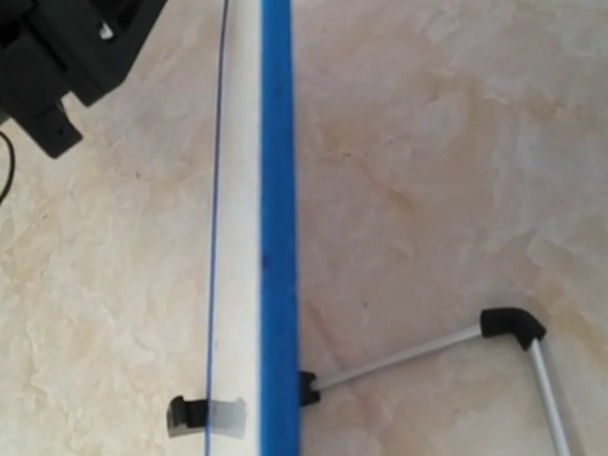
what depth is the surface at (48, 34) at about 20.3 cm
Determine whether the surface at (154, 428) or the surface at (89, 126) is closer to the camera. the surface at (154, 428)
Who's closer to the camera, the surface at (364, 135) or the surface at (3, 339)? the surface at (364, 135)
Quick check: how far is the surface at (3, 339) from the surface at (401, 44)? about 32.3 cm
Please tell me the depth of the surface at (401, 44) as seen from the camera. about 32.2 cm
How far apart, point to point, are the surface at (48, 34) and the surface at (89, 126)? about 25.4 cm
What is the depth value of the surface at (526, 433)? about 23.1 cm
